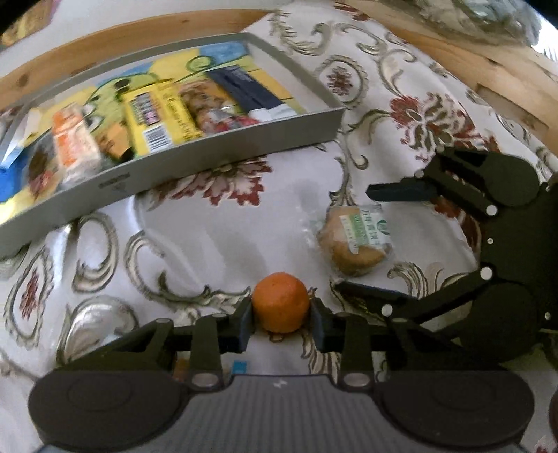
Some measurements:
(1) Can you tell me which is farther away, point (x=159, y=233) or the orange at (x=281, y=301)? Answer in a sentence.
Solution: When point (x=159, y=233) and the orange at (x=281, y=301) are compared by camera distance, the farther is point (x=159, y=233).
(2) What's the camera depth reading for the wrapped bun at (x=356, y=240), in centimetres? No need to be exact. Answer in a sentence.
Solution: The distance from the camera to the wrapped bun at (x=356, y=240) is 17cm.
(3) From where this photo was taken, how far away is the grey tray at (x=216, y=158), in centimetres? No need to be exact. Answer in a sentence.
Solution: From where the picture was taken, the grey tray at (x=216, y=158) is about 17cm away.
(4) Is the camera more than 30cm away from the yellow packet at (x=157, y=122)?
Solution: no
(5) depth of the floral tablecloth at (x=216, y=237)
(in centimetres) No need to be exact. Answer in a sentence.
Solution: The distance between the lens and the floral tablecloth at (x=216, y=237) is 17cm.
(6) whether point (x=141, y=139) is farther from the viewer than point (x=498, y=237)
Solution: yes
